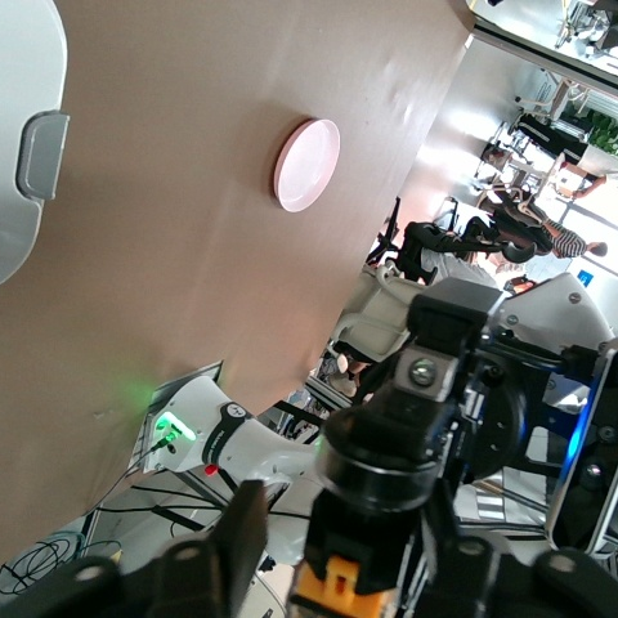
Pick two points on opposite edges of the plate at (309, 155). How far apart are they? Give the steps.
Real size ≈ 18.1 cm
Opposite edges: (291, 210), (321, 119)
Size in pixels = √((321 − 291)² + (210 − 119)²) = 96 px
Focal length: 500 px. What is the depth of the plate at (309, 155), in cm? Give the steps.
Distance from the camera = focal length × real size / size in pixels = 500 × 18.1 / 96 = 94.3 cm
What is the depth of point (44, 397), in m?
0.690
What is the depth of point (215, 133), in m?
0.709
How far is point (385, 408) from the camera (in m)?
0.160
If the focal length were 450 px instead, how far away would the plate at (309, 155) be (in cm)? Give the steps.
Distance from the camera = focal length × real size / size in pixels = 450 × 18.1 / 96 = 84.8 cm
